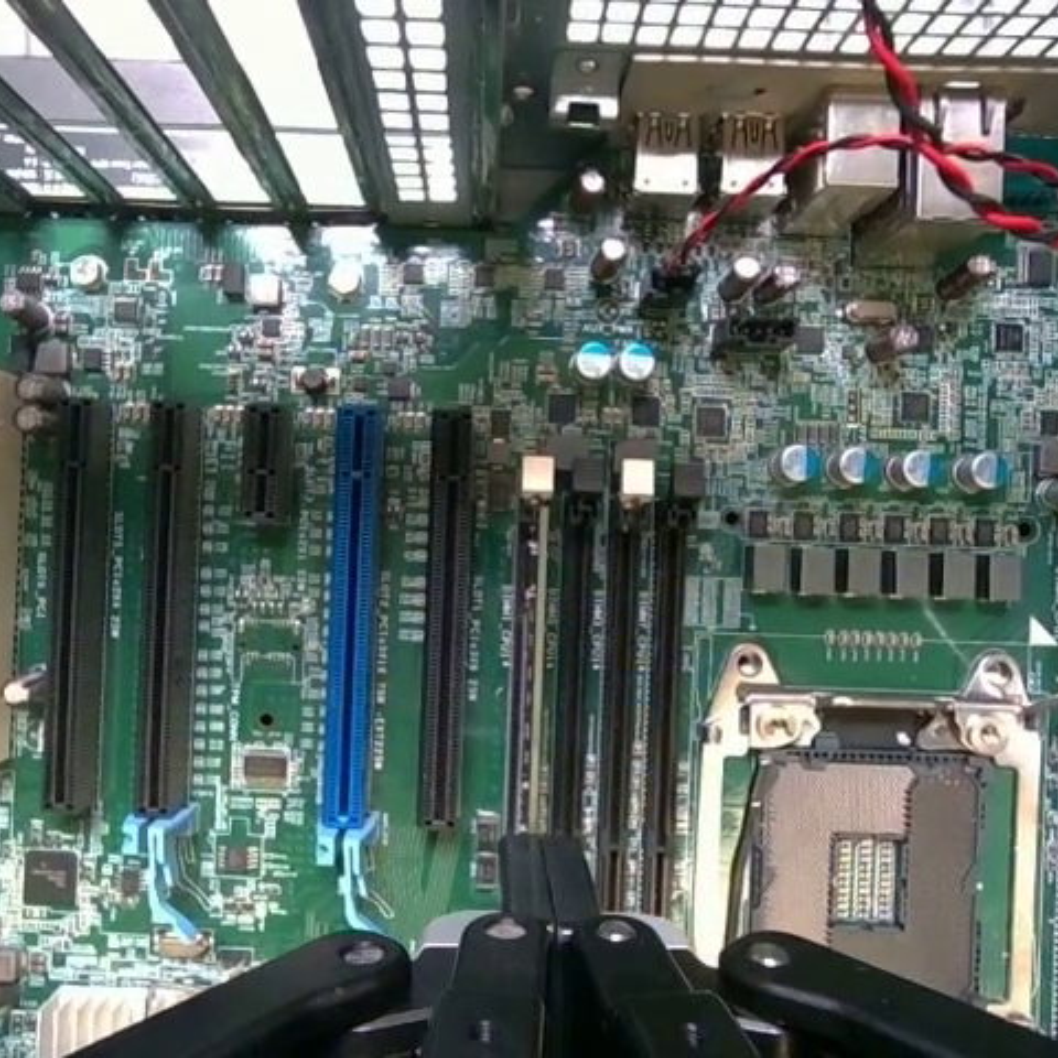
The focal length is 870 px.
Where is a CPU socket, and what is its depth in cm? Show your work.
Location: (873, 838)
Edge pixels: (694, 820), (1038, 836)
Apparent size = √((1038 − 694)² + (836 − 820)²) = 344 px
True size ≈ 7.7 cm
Distance from the camera = focal length × true size ÷ apparent size = 870 × 7.7 ÷ 344 = 19.5 cm
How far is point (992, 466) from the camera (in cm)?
18.6
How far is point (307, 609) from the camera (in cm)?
19.4
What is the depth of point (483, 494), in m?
0.19
